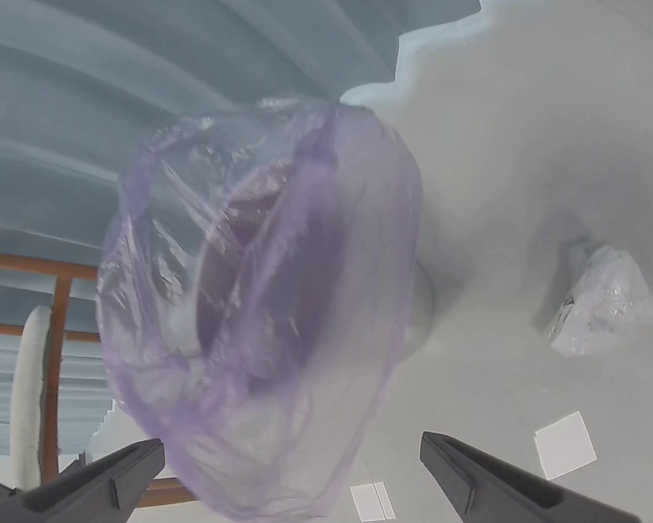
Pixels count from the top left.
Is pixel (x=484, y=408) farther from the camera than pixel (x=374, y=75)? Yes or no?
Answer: no
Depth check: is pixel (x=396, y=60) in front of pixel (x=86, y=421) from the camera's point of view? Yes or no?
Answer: yes
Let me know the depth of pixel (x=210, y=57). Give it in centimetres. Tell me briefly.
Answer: Approximately 34.4 cm.
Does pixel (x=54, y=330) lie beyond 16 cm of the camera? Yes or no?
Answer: yes
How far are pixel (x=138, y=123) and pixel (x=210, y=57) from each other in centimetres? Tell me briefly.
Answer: I get 17.4 cm.
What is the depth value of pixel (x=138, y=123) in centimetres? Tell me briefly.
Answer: About 40.0 cm from the camera.
